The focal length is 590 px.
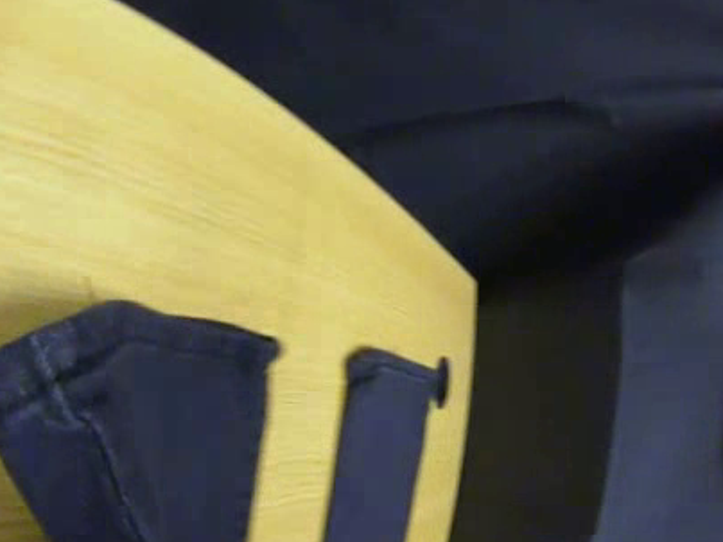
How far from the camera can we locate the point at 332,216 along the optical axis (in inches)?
14.72

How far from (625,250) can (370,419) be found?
48.9 cm

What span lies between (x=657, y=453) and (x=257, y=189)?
0.592 metres

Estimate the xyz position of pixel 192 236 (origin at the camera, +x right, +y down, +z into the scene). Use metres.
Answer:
(-0.072, -0.019, 0.245)

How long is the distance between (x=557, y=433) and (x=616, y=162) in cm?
42.1

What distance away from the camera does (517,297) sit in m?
0.777

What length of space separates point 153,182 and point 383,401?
274 millimetres

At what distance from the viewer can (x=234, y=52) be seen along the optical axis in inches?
28.32

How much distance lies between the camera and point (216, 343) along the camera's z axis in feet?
0.766

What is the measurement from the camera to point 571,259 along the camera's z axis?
75.1cm

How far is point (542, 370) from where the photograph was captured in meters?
0.718

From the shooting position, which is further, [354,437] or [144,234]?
[354,437]

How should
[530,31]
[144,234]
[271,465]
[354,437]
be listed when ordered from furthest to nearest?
[530,31] → [354,437] → [271,465] → [144,234]

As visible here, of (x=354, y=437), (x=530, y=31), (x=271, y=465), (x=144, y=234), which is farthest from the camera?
(x=530, y=31)

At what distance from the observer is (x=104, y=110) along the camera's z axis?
0.656ft

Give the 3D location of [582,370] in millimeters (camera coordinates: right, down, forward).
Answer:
(286, 123, 690)

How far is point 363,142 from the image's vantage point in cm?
83.5

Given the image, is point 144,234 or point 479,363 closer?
point 144,234

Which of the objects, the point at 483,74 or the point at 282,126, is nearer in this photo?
the point at 282,126

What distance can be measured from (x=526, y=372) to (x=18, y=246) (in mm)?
674

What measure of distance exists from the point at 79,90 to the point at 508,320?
0.670 m

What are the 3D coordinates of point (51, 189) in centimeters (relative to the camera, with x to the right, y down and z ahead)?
(-10.1, -3.7, 17.4)

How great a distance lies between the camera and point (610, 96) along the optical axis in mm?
690
